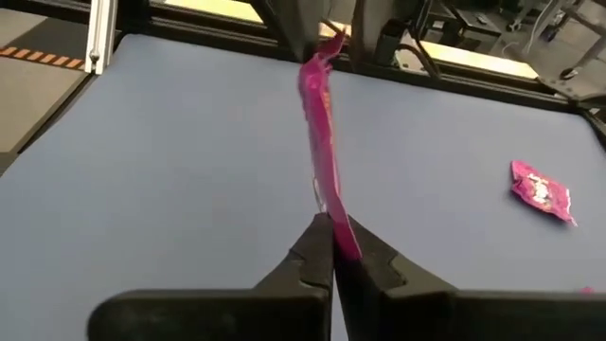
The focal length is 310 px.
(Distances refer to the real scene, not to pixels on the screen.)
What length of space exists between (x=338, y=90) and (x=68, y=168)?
0.32 m

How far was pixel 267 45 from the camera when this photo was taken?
1.459 ft

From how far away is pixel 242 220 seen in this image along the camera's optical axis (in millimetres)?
266

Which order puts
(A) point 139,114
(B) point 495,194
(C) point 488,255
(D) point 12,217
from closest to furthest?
(D) point 12,217 < (C) point 488,255 < (A) point 139,114 < (B) point 495,194

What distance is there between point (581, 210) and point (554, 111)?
0.769ft

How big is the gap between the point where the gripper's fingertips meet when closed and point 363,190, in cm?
21.3

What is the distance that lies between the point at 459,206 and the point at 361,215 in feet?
0.39

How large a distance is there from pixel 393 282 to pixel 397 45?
0.47 meters

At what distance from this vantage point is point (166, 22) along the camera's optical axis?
1.437ft

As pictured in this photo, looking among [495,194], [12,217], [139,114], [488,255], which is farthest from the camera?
[495,194]

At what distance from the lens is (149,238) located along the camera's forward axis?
0.24 meters

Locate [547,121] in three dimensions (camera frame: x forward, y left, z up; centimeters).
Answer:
(49.2, -39.3, 8.1)

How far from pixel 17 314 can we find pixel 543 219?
0.48m

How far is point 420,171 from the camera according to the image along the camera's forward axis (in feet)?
1.16

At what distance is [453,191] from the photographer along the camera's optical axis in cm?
34.3

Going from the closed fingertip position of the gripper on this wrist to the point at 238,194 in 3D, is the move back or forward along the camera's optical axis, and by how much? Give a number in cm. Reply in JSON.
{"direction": "forward", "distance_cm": 17.3}

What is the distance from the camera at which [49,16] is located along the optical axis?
1.369 ft

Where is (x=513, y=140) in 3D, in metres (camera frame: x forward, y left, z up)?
(0.436, -0.299, 0.044)

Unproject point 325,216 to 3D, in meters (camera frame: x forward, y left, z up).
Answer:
(0.101, -0.006, -0.015)

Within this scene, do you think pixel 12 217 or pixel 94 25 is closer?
pixel 12 217

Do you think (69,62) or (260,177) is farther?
(69,62)

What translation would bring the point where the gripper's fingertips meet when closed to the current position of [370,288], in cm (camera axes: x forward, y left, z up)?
(-4.6, -0.3, -0.6)

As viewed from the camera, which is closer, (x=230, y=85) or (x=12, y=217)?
(x=12, y=217)

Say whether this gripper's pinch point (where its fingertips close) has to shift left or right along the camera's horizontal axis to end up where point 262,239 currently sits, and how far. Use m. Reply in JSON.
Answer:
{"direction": "left", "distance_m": 0.047}

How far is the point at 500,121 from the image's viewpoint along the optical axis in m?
0.46

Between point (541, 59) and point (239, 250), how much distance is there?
3954 millimetres

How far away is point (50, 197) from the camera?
242mm
